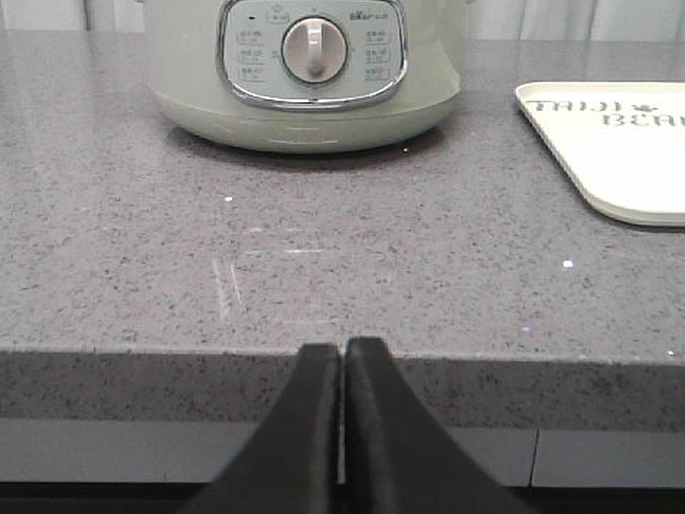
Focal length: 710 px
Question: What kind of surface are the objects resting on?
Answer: A speckled stone-like countertop

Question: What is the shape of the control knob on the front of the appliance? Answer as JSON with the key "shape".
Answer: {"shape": "round"}

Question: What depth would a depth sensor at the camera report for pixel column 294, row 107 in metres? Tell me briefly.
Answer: Somewhere near 0.445 m.

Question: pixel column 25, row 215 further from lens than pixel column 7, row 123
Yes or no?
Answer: No

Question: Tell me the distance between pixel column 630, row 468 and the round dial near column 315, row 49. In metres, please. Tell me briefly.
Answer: Looks like 0.282 m.

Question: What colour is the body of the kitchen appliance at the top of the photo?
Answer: Pale green

